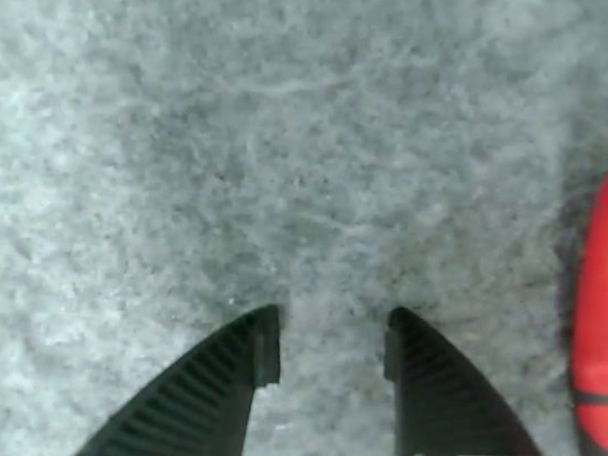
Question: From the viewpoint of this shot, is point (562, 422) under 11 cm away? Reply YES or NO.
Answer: NO.

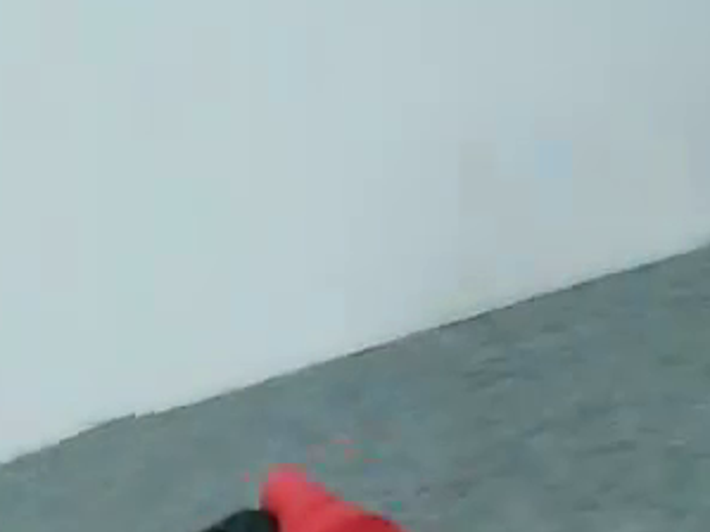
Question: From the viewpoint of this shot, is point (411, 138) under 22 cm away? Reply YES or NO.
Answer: NO.

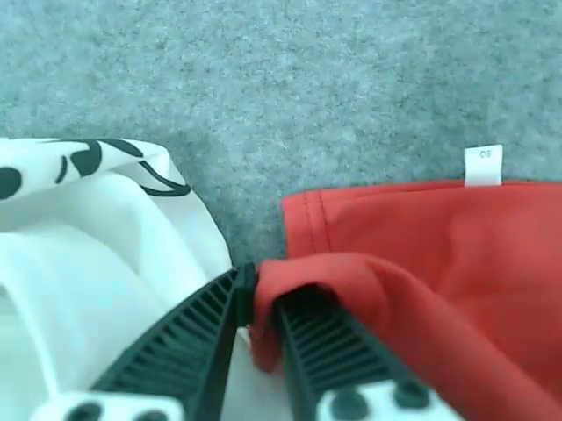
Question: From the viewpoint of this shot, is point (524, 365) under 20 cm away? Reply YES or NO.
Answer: YES.

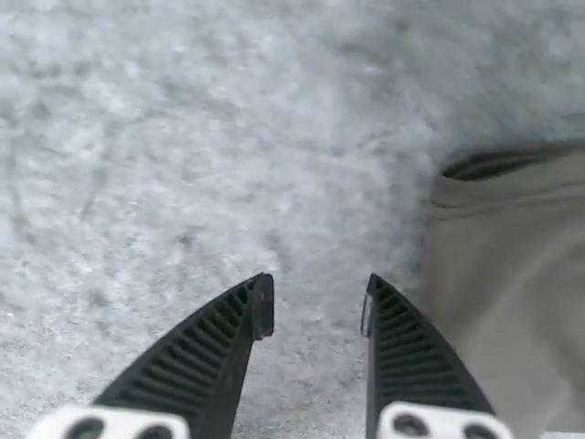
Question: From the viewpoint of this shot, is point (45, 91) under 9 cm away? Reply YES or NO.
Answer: NO.

